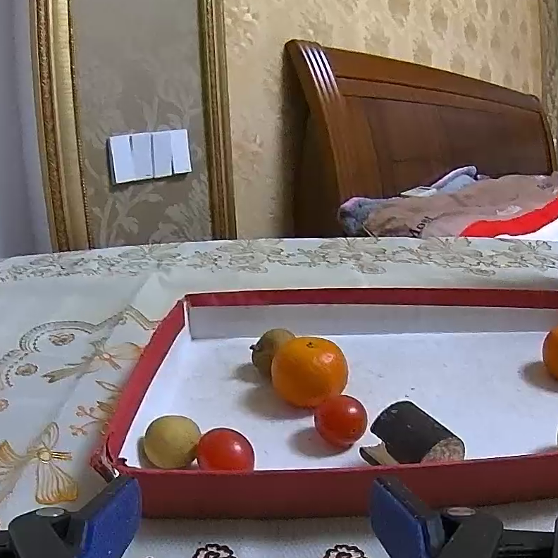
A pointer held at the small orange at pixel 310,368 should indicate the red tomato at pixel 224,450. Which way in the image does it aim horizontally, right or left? Left.
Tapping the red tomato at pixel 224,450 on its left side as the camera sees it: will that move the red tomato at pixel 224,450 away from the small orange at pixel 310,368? No.
